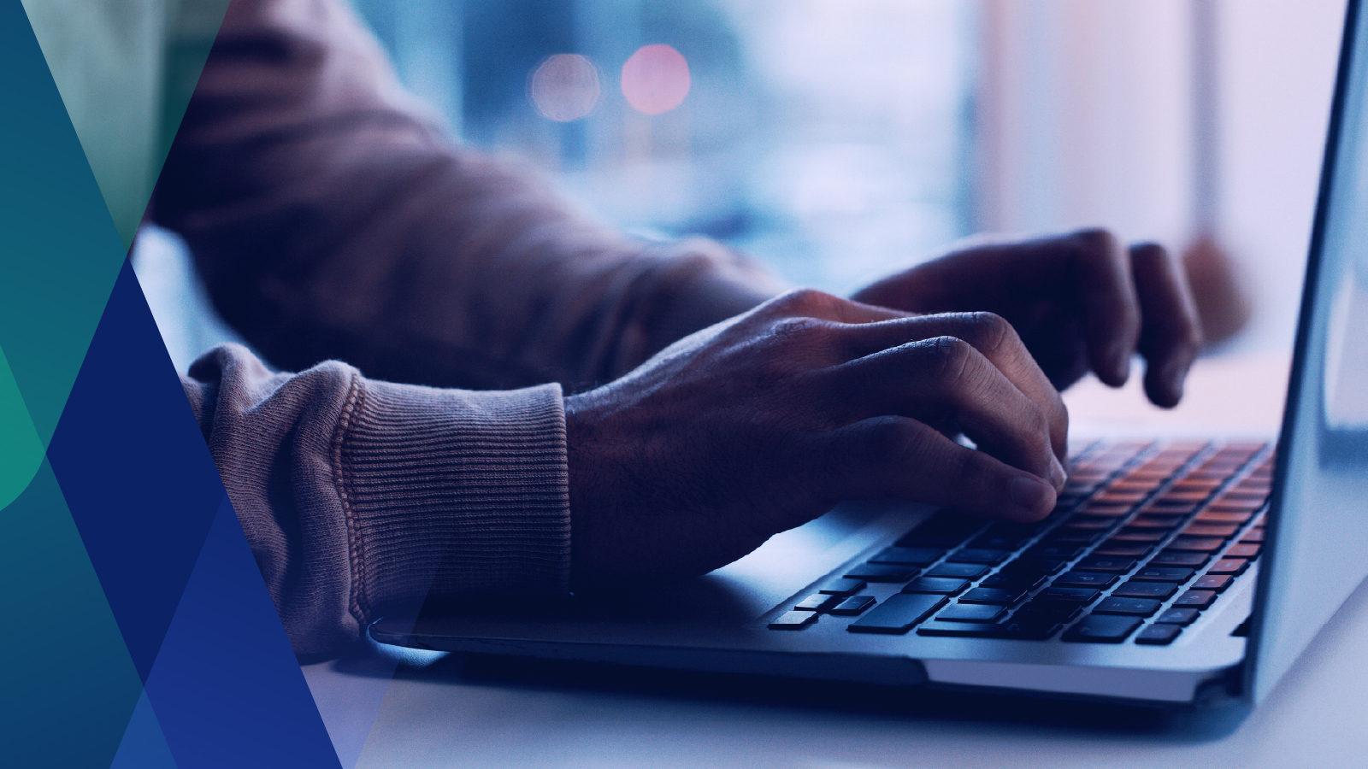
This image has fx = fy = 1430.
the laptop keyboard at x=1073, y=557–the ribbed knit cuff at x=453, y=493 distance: 179 mm
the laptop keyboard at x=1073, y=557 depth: 415 mm
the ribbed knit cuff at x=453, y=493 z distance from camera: 403 mm
